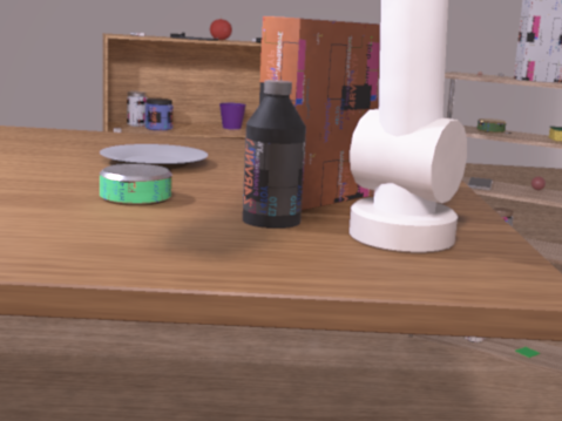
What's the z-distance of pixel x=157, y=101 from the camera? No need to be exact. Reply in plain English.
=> About 2.41 m.
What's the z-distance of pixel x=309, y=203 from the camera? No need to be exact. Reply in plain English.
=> About 0.91 m.
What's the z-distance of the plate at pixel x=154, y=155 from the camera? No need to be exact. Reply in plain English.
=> About 1.19 m.
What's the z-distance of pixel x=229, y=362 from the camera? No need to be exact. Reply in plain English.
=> About 2.17 m.
